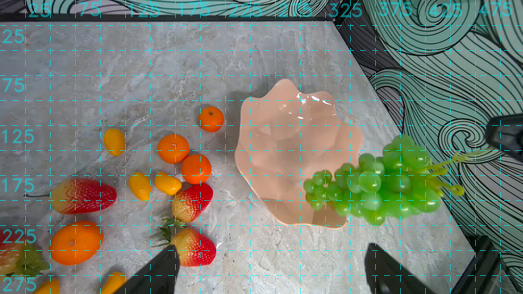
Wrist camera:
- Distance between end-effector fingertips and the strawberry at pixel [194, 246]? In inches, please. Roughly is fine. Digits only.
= 8
